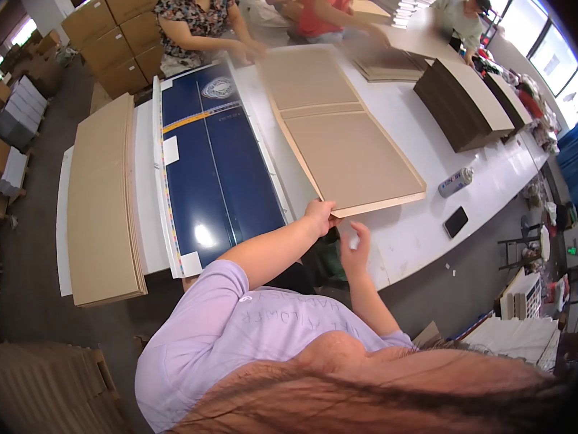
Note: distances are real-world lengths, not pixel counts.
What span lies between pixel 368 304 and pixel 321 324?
22.1 centimetres

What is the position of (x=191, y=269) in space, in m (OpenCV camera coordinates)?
(-0.302, 0.164, 0.632)

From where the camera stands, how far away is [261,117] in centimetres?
77.9

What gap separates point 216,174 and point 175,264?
0.324 m

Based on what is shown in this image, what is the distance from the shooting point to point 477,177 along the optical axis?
789 millimetres

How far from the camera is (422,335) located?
3.580ft

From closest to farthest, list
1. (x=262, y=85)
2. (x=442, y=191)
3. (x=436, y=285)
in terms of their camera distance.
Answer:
1. (x=442, y=191)
2. (x=262, y=85)
3. (x=436, y=285)

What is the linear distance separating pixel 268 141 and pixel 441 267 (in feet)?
4.795

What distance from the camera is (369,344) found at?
0.901 ft

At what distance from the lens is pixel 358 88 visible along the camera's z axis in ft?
2.786

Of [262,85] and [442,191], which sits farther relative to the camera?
[262,85]

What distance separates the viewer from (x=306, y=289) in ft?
2.155

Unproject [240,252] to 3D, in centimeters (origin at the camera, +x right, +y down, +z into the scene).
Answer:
(-8.7, 6.5, 39.0)

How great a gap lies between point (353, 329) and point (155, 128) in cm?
91.1

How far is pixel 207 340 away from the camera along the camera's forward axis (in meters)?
0.215

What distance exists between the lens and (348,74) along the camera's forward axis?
2.888 ft

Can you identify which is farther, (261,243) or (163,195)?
(163,195)

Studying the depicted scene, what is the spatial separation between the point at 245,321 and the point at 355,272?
12.45 inches

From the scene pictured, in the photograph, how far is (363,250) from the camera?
50.1cm

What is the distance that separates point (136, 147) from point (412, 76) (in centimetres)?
150.9

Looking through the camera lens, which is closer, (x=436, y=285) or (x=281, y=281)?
(x=281, y=281)

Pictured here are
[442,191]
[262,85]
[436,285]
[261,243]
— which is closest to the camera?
[261,243]

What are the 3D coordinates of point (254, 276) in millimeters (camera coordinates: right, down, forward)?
(-61, 108, 386)
